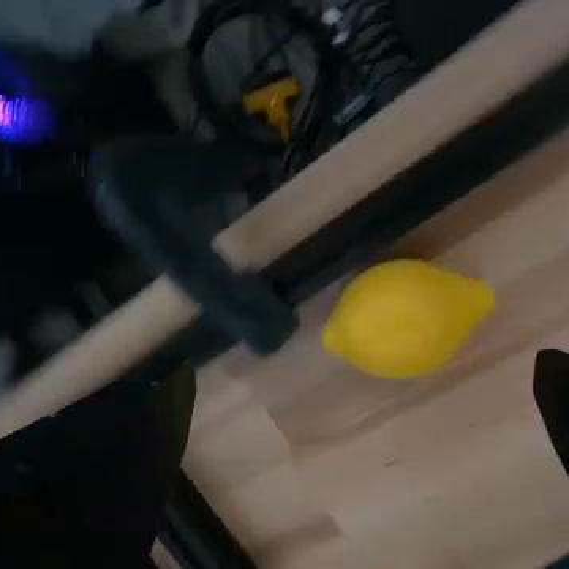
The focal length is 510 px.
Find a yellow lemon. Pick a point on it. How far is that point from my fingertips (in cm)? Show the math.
Where the fingertips would meet: at (368, 379), depth ≈ 11.0 cm
Yellow lemon: at (408, 316), depth ≈ 17.4 cm
Forward = object depth − fingertip depth = 17.4 − 11.0 = 6.4 cm
Right of the fingertips ≈ 2.0 cm
Down from the fingertips ≈ -1.0 cm
Distance = √(forward² + right² + down²) = √(6.4² + 2.0² + (-1.0)²) = 6.8 cm
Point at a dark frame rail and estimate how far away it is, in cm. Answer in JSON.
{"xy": [476, 158], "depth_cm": 17.3}
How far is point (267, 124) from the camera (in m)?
1.01
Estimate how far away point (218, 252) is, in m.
0.20
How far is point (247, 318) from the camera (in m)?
0.19
